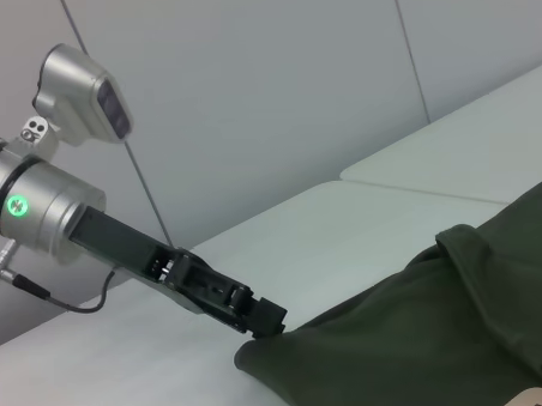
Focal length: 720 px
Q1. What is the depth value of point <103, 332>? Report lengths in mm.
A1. Roughly 681mm

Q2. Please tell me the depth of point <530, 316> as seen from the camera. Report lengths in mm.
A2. Roughly 443mm

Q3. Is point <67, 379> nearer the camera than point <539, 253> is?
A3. No

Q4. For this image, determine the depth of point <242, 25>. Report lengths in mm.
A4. Roughly 855mm

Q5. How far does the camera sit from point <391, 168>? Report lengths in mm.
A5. Roughly 839mm

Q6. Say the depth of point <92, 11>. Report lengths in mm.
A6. Roughly 788mm

